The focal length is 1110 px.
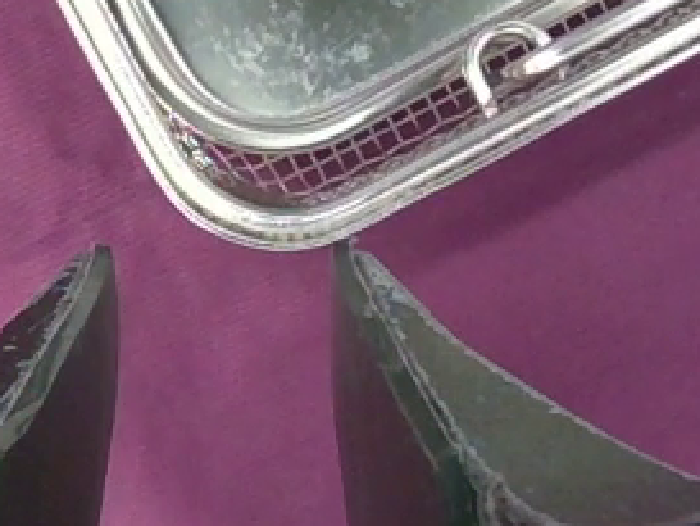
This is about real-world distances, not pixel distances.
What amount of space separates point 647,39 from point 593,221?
2.89 inches

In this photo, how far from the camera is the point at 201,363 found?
0.26m

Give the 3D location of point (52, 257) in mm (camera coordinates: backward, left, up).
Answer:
(-252, 69, 1)

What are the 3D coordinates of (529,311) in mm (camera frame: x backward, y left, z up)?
(-266, -41, -11)

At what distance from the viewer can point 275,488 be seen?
26.1cm

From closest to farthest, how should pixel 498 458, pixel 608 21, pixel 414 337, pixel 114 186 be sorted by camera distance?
pixel 498 458 → pixel 414 337 → pixel 608 21 → pixel 114 186

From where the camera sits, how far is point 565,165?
265 millimetres

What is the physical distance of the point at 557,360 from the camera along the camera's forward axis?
0.27 m

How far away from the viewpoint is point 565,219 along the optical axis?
0.27m

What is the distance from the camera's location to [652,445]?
0.889ft

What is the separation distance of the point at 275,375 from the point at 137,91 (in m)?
0.09

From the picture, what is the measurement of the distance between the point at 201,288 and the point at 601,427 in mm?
98

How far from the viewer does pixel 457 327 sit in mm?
264

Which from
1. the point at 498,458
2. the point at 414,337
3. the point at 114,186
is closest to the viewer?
the point at 498,458

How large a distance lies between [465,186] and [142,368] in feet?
0.28

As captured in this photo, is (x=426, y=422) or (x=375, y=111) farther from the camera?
(x=375, y=111)

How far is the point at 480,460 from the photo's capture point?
0.269 feet

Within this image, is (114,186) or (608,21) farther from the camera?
(114,186)

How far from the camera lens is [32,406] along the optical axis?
90 millimetres

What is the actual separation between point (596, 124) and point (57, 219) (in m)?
0.13

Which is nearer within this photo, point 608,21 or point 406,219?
point 608,21

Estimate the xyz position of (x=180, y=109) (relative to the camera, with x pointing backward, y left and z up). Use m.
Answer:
(-0.197, 0.031, 0.028)
